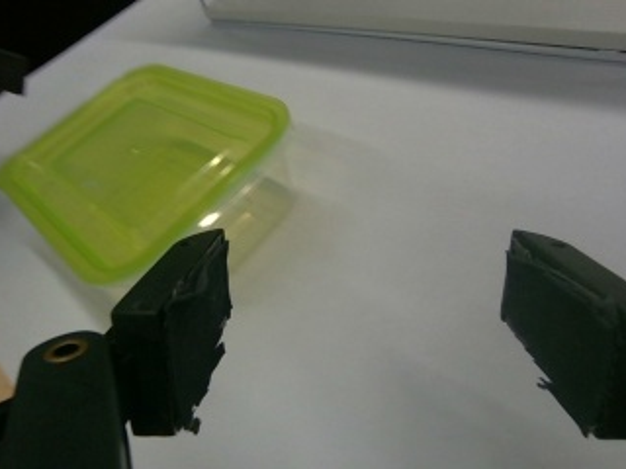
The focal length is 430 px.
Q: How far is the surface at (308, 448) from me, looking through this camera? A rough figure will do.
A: approx. 15 cm
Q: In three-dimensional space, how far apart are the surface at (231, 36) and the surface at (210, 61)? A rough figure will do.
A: approx. 4 cm
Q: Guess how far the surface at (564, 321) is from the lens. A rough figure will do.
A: approx. 8 cm
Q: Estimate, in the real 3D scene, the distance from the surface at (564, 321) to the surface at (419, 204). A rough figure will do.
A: approx. 13 cm
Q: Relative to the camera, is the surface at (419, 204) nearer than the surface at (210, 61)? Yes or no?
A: yes
